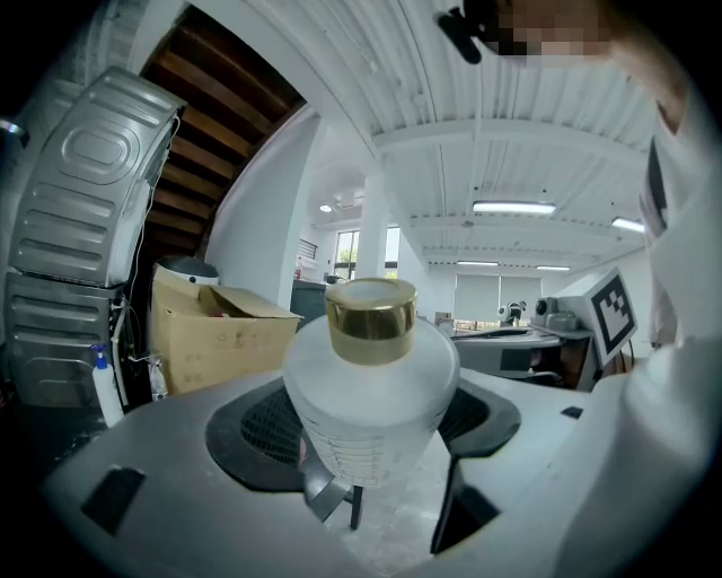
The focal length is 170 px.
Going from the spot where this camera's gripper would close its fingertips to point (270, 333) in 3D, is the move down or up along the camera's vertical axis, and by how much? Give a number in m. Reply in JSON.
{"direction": "down", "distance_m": 0.138}

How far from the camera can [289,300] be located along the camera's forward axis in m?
0.978

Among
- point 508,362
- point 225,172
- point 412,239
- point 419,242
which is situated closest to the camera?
point 508,362

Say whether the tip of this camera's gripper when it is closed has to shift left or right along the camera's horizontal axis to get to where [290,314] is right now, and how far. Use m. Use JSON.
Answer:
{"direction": "left", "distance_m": 0.348}

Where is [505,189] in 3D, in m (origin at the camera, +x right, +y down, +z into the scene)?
(1.998, -1.364, 1.779)

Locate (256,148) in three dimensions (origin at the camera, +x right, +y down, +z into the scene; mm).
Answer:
(-975, -1260, 1150)

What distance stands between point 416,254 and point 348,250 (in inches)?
160.80

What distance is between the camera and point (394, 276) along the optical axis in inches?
286.10

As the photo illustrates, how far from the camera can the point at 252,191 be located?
1.335 m

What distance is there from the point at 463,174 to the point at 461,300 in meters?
5.295

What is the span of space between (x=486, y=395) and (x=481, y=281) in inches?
286.63

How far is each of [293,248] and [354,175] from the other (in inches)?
174.31

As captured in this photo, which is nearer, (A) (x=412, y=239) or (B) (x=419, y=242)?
(A) (x=412, y=239)

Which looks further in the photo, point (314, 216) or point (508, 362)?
point (314, 216)

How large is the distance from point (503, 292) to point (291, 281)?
7.309m

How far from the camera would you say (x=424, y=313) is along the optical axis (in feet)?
21.364

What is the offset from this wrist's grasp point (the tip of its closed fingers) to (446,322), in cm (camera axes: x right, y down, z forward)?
(298.0, 125.5, 562.3)

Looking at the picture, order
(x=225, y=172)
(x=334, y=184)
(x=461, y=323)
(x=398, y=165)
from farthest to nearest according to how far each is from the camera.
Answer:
(x=461, y=323) → (x=334, y=184) → (x=398, y=165) → (x=225, y=172)

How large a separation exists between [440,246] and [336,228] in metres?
5.318

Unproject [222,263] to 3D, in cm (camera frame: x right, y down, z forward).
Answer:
(-139.7, -22.5, 140.6)

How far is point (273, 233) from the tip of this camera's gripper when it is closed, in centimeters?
116.4

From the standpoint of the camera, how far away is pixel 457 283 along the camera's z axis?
6167 mm

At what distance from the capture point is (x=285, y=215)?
0.986 m

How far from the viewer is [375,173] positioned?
1.747m

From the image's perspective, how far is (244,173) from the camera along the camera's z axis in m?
1.561

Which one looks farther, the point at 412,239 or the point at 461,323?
the point at 461,323

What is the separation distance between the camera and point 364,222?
1749 millimetres
